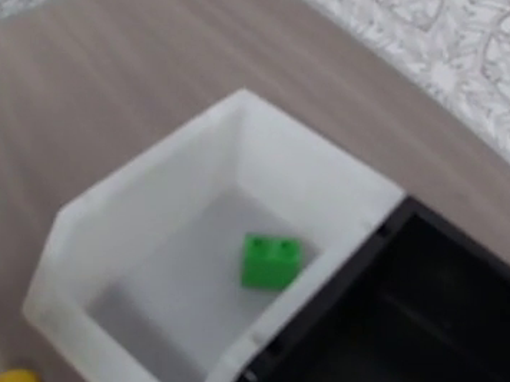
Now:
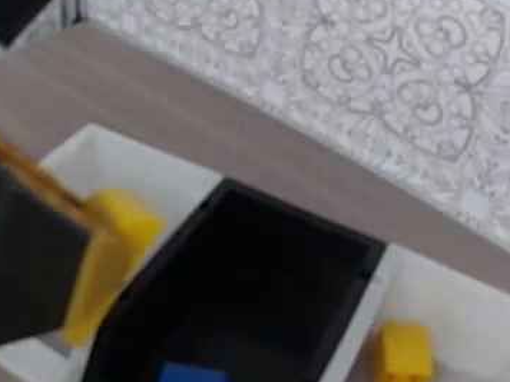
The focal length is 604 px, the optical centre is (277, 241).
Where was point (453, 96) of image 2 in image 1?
out of view
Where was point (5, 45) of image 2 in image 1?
moved
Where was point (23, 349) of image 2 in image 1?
[129, 381]
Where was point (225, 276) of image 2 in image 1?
[377, 305]
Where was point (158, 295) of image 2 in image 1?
[310, 341]
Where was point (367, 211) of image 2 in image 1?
out of view
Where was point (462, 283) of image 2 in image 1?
out of view
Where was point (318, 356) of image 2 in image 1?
out of view
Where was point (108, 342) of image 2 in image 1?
out of view
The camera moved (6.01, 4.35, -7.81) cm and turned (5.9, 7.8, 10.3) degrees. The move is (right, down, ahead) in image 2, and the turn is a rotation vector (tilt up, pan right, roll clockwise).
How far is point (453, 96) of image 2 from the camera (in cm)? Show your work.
Match in image 1: out of view, so can't triangulate
Estimated depth ≈ 50.5 cm
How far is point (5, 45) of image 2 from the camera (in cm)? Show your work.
Match in image 1: it moved, so can't triangulate
Estimated depth ≈ 16.1 cm
